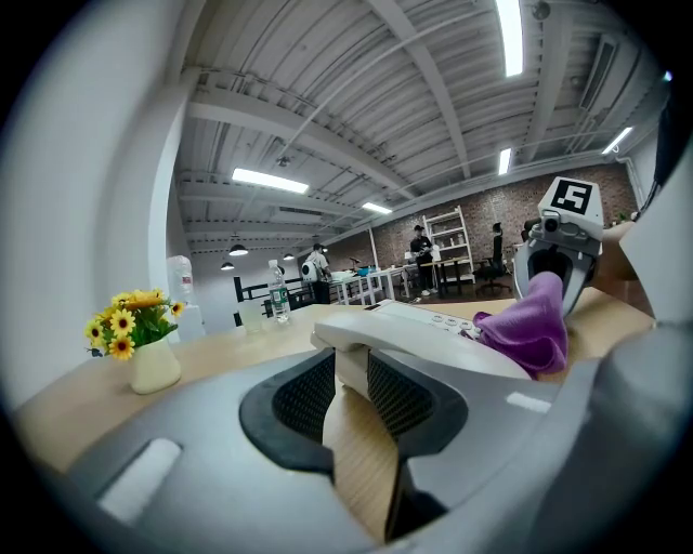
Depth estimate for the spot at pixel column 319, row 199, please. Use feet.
13.2ft
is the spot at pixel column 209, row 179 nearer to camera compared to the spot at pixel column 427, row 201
yep
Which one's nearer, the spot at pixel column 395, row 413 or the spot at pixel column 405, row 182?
the spot at pixel column 395, row 413
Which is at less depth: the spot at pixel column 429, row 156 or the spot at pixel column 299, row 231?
the spot at pixel column 429, row 156
